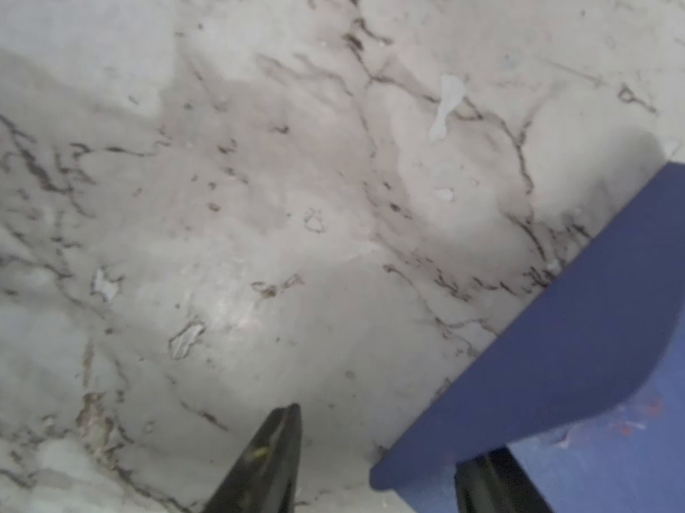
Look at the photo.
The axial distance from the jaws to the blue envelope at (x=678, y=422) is 0.5 cm.
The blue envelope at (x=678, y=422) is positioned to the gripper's right.
